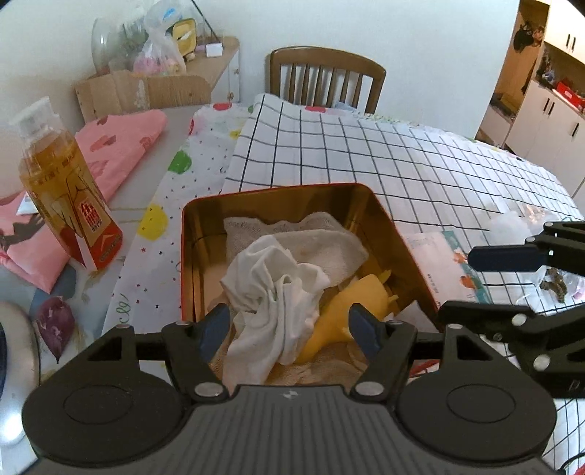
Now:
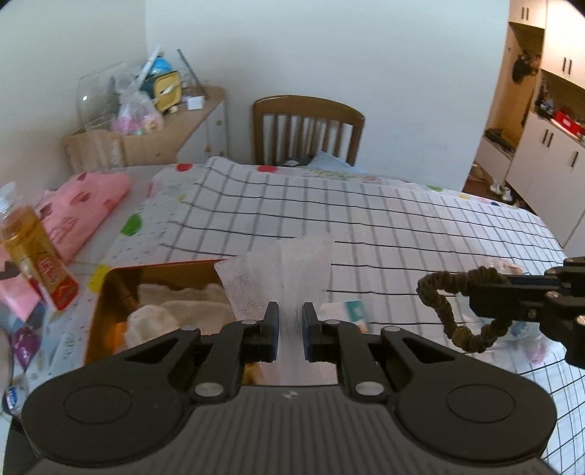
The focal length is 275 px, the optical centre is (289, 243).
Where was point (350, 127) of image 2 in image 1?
[370, 79]
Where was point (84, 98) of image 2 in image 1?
[101, 41]
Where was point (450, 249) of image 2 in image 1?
[497, 193]
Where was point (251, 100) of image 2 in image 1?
[267, 50]
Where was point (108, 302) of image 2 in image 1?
[188, 243]
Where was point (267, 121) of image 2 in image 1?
[284, 72]
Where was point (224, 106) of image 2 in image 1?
[238, 56]
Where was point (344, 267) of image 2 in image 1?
[421, 201]
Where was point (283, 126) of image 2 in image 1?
[301, 77]
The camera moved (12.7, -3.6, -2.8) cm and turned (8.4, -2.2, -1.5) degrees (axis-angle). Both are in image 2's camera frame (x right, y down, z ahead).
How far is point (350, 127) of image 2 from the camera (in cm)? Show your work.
Match in image 1: (370, 79)
Lens distortion: too large to triangulate
Depth by eye ~ 102.1 cm
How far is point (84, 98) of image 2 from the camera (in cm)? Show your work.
Match in image 1: (101, 41)
Lens distortion: too large to triangulate
Depth by eye ~ 46.8 cm
